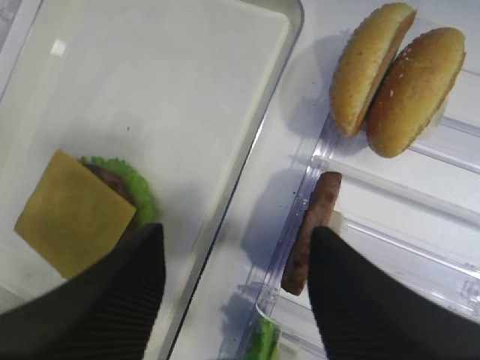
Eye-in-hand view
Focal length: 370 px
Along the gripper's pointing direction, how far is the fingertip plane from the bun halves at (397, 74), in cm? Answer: That'd be 13 cm.
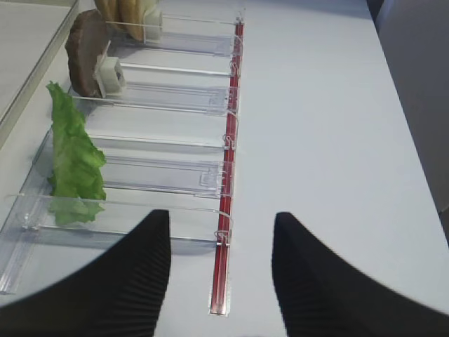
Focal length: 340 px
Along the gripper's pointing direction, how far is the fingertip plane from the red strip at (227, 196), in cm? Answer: That'd be 19 cm.
